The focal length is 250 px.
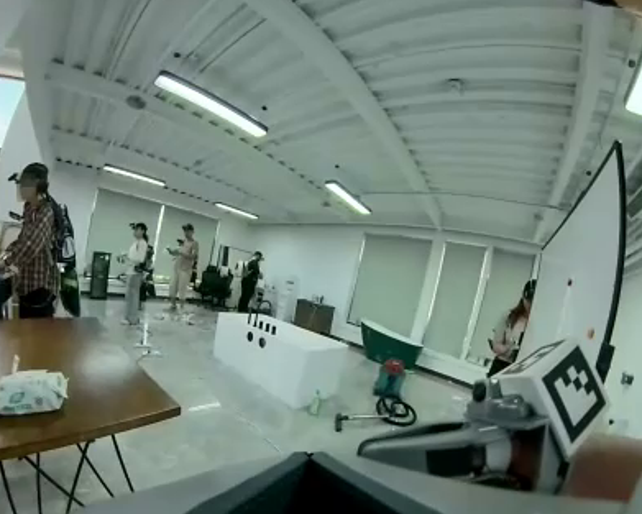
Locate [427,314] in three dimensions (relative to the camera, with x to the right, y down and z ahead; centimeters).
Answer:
(202.1, 100.7, 442.7)

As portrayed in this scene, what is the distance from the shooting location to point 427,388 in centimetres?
312.7

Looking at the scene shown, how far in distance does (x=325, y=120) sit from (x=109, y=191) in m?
4.83

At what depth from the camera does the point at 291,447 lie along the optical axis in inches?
52.39

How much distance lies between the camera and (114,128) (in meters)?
2.92

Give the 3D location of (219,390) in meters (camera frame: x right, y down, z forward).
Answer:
(-0.921, 1.165, 1.887)

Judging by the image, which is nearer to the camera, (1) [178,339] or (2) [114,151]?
(1) [178,339]

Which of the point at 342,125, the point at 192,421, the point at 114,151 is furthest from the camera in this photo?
the point at 114,151

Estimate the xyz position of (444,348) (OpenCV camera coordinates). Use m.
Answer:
(2.334, 1.606, 4.182)

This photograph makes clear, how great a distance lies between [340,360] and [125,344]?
2551mm

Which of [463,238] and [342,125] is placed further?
[463,238]

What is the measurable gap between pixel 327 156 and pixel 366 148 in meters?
0.58

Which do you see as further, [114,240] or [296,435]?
[114,240]

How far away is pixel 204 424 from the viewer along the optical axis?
134.8 centimetres

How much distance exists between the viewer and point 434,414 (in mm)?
2280

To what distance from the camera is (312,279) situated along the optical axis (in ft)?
18.06

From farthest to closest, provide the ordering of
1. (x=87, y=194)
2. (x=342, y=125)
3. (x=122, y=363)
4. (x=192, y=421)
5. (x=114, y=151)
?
(x=87, y=194) → (x=114, y=151) → (x=342, y=125) → (x=192, y=421) → (x=122, y=363)

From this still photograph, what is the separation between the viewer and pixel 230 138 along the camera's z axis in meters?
3.11

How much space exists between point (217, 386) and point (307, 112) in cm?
290.1

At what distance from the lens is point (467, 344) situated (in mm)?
3985

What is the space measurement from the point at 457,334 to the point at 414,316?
0.86m

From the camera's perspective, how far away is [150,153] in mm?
3750

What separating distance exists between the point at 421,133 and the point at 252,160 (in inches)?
84.27
